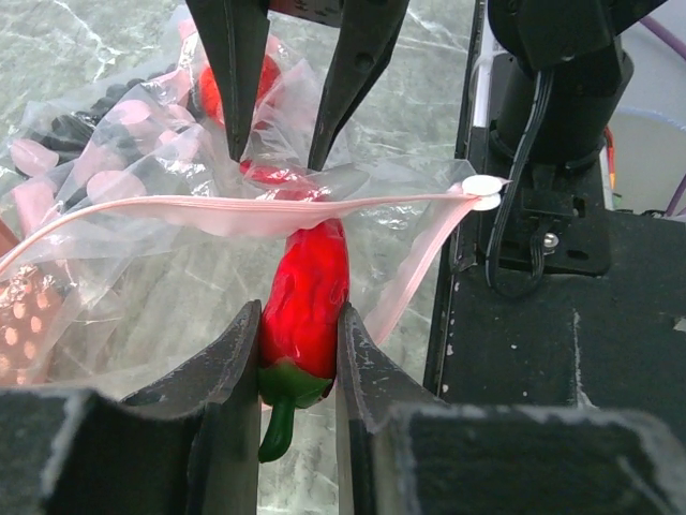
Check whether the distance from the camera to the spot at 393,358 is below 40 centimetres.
Yes.

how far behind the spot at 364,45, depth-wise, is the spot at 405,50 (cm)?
22.0 centimetres.

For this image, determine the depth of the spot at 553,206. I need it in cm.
26.7 centimetres.

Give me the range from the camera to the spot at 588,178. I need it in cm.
28.7 centimetres.

